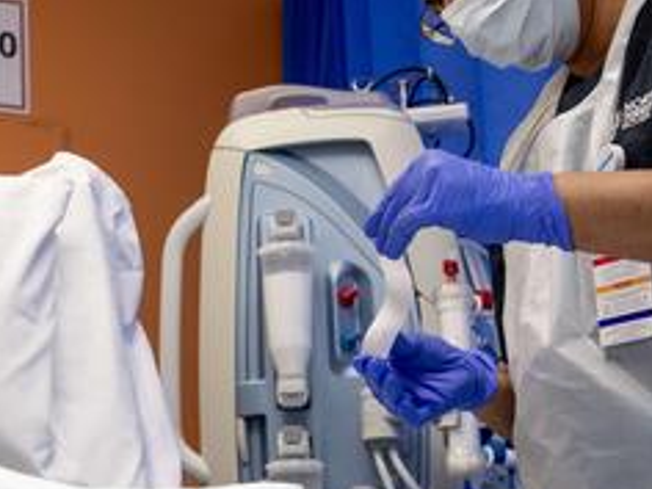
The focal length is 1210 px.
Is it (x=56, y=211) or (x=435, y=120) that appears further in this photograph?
(x=435, y=120)

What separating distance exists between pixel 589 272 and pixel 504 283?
0.73ft

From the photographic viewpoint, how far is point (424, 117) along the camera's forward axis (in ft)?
6.57

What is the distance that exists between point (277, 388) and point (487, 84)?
3.15 ft

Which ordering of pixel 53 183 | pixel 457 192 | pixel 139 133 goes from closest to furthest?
pixel 457 192 → pixel 53 183 → pixel 139 133

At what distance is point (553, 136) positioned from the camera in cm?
145

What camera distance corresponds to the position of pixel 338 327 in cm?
183

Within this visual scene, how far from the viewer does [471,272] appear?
1921 mm

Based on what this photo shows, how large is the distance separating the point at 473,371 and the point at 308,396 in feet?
1.11

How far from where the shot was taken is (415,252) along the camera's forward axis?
6.18ft

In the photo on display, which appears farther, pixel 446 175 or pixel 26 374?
pixel 26 374

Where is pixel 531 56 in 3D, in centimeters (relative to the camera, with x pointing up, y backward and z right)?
(22, -148, 24)

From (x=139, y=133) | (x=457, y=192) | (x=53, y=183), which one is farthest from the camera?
(x=139, y=133)

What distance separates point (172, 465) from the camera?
5.44 ft

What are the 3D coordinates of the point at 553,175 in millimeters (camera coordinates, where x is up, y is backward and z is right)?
(68, -1212, 215)

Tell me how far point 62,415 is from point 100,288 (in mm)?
203

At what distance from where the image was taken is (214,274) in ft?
6.30

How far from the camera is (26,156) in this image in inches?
104

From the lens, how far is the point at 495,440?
1.87 metres

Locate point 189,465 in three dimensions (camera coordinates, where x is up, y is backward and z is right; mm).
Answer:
(-336, -1841, -208)

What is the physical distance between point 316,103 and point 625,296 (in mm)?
892

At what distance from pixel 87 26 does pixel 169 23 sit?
0.77 feet
